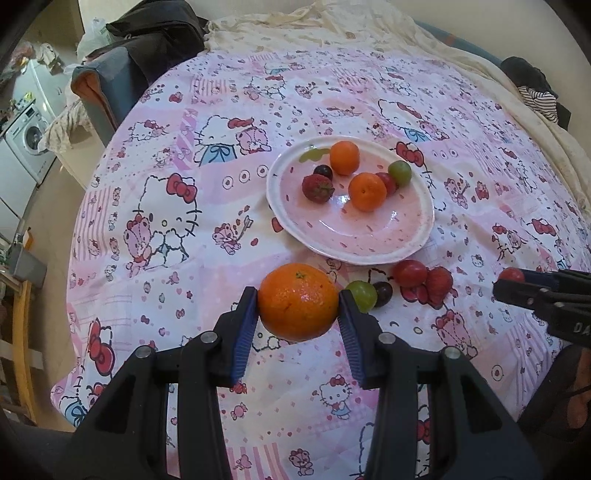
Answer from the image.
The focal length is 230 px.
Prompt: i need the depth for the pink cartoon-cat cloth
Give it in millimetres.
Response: 235 mm

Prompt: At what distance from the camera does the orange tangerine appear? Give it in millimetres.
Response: 100 mm

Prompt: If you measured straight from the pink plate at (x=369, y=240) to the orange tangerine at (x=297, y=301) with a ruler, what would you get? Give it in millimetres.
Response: 158 mm

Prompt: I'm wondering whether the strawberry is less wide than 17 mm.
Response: No

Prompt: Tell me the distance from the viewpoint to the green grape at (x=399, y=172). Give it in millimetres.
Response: 256 mm

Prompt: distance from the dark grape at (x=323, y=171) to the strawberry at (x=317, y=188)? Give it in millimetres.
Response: 35 mm

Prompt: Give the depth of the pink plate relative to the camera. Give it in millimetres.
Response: 236 mm

